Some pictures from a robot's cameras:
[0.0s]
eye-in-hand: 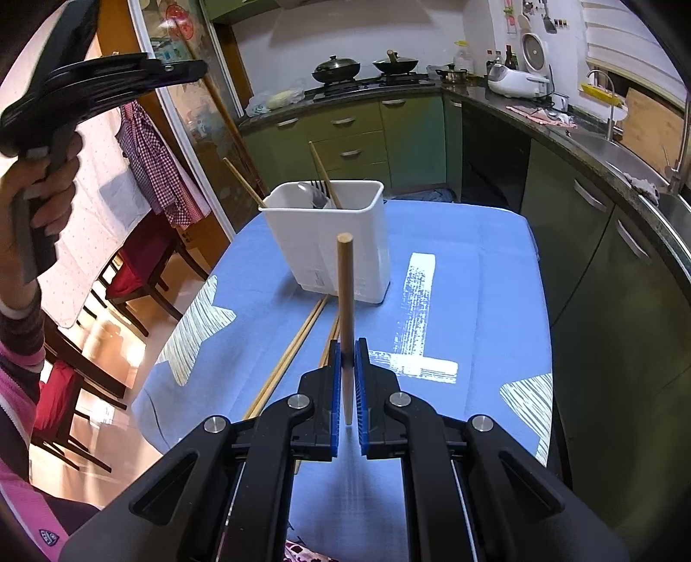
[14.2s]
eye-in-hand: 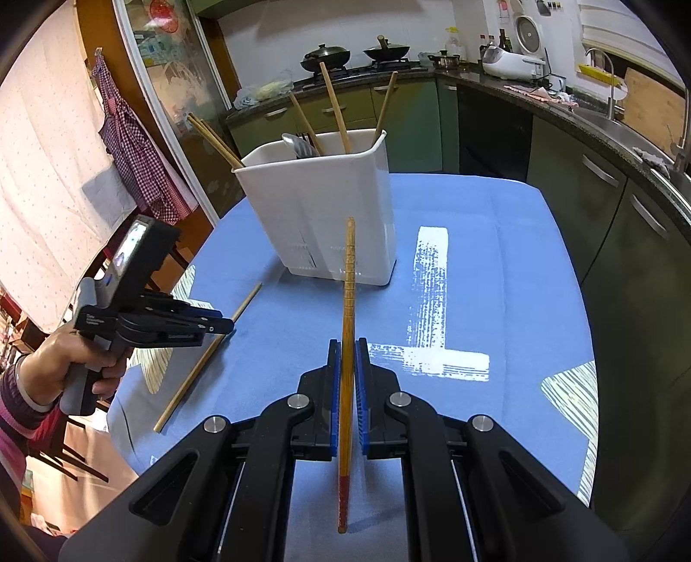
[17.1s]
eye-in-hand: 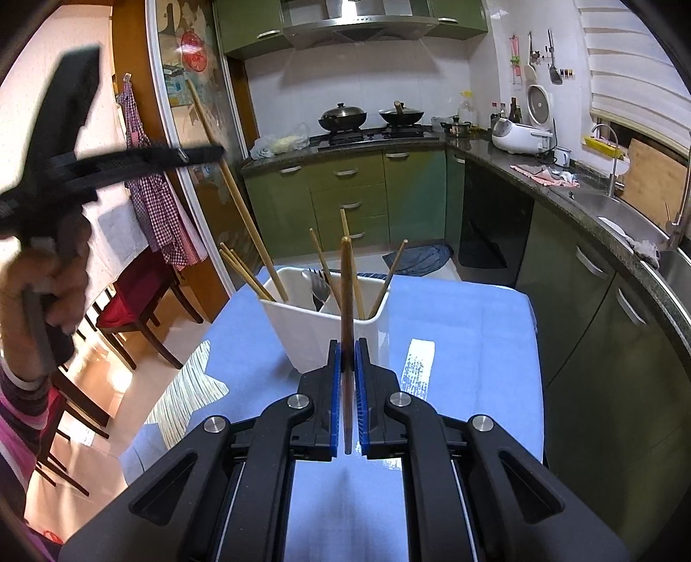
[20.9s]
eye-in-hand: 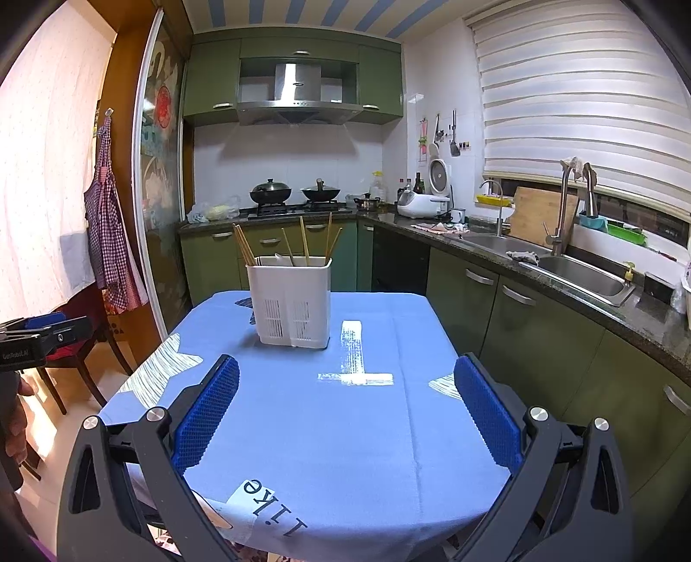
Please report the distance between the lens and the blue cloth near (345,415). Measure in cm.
33.0 cm
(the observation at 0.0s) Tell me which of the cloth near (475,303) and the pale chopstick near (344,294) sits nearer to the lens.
the pale chopstick
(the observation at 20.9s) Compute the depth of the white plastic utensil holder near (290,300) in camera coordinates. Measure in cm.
44.5 cm
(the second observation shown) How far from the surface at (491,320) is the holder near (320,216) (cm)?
19.6 cm
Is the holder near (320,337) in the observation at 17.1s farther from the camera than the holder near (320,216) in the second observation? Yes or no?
yes
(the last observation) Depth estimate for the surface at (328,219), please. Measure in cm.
182.7 cm
